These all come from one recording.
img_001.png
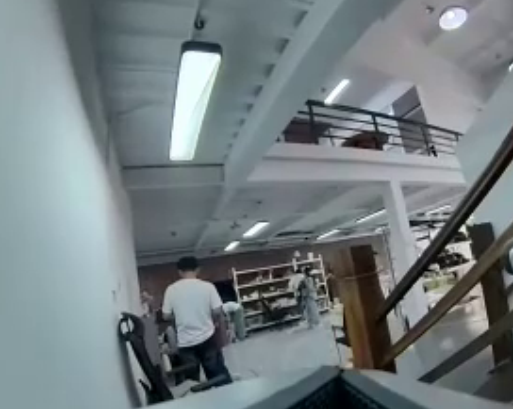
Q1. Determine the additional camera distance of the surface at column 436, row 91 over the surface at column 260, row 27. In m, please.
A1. 4.2 meters

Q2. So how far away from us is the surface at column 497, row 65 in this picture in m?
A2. 5.5 meters

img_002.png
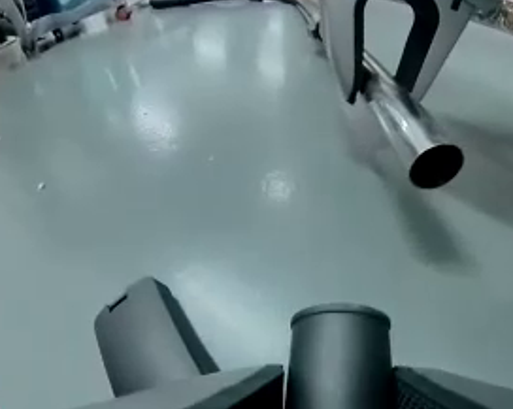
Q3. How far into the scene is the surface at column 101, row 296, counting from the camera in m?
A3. 0.2 meters

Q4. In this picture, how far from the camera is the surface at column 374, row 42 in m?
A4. 0.5 meters

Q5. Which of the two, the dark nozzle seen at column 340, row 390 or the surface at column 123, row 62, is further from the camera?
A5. the surface at column 123, row 62

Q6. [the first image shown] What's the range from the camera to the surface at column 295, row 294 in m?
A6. 6.4 meters

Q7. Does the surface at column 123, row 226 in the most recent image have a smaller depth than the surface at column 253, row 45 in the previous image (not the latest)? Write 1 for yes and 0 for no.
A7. 1

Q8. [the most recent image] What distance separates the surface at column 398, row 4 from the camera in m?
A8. 0.8 meters

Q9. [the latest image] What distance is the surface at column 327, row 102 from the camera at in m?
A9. 0.3 meters

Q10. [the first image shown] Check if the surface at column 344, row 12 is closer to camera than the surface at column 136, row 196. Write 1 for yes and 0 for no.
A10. 1

